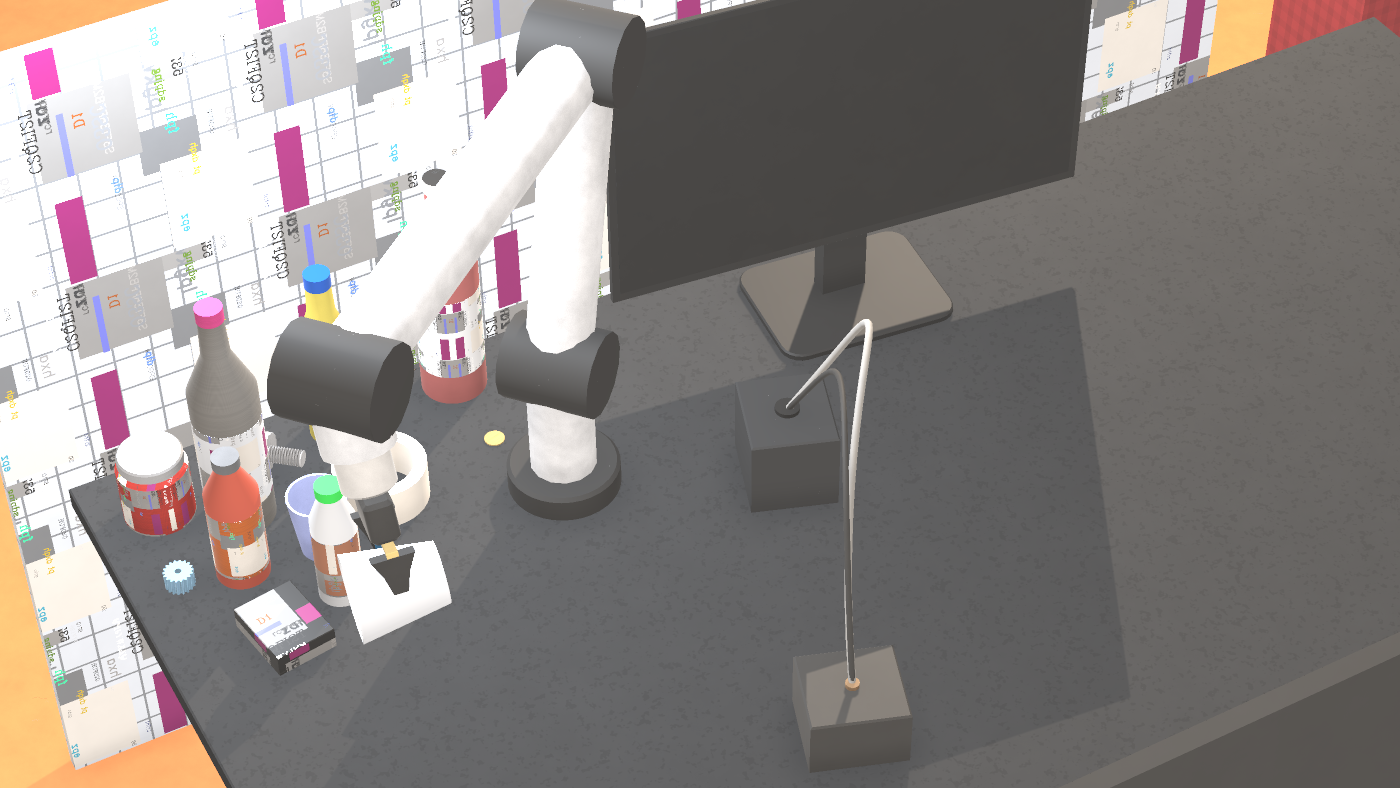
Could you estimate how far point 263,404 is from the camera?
146.78 inches

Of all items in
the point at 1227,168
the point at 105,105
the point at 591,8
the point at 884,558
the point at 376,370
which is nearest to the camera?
the point at 376,370

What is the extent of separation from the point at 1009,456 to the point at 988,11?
19.59 inches

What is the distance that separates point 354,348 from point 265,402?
113.1cm

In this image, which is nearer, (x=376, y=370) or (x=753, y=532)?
(x=376, y=370)

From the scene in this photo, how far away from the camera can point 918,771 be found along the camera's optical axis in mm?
2895

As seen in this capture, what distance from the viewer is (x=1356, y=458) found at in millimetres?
3217

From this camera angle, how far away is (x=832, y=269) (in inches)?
133.56

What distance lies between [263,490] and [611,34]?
0.65 metres

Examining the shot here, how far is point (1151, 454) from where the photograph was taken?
10.580 ft

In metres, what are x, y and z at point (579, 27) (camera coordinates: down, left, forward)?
(-0.366, 0.120, 2.870)

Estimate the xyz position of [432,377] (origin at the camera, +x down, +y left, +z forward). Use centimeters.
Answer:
(-1.9, 30.4, 327.6)

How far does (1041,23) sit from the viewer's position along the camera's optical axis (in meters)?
3.25

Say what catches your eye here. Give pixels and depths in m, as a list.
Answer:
- cup [379,597]: 2.710 m
- coin [494,438]: 3.250 m

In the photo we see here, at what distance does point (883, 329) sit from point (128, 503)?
0.89m

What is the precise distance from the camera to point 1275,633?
3.03 metres

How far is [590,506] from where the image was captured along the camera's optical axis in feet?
10.33

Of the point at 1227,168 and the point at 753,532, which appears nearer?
the point at 753,532
